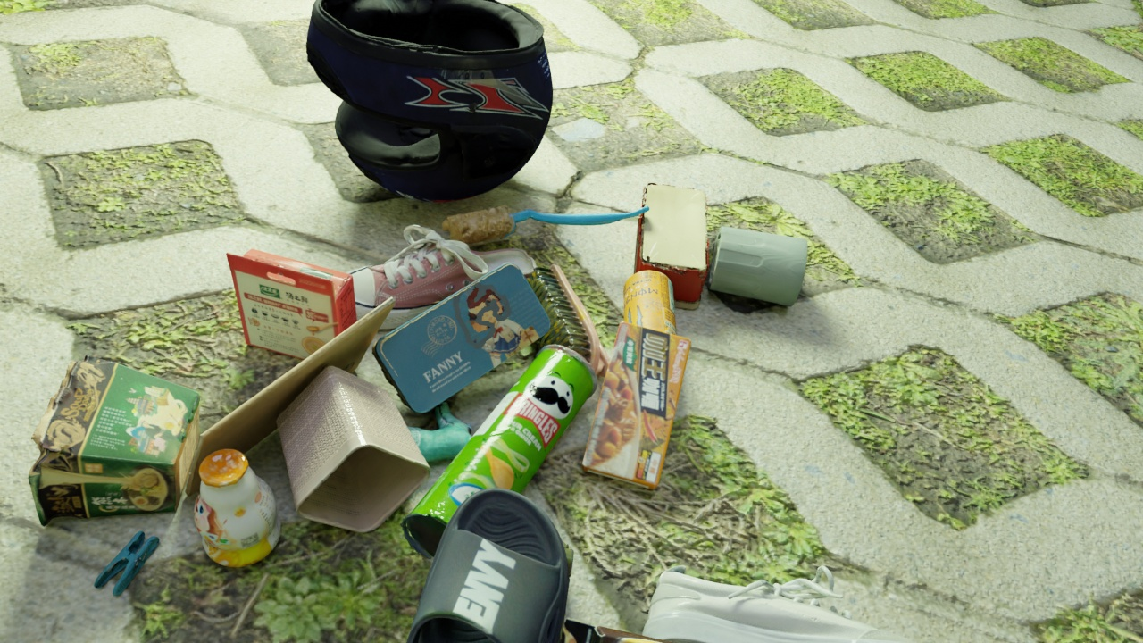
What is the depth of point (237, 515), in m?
0.64
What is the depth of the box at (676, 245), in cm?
101.7
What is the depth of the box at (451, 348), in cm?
82.4
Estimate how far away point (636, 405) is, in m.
0.80
